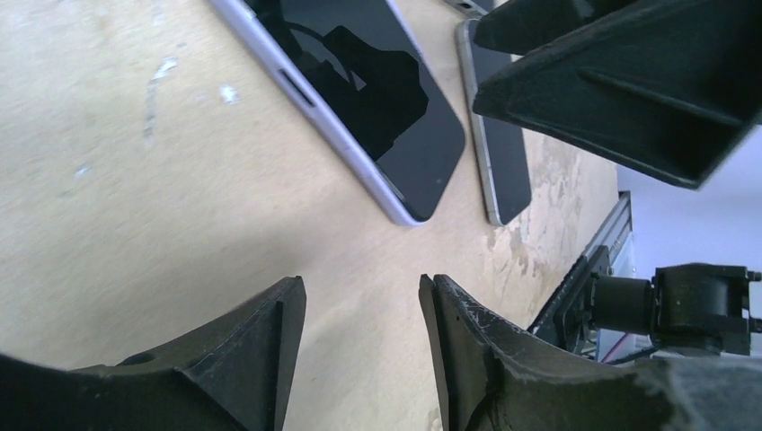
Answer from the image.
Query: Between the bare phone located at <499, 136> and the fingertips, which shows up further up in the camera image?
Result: the bare phone located at <499, 136>
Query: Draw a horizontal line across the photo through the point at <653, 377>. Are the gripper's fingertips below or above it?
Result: above
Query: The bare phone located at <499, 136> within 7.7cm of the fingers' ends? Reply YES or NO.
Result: NO
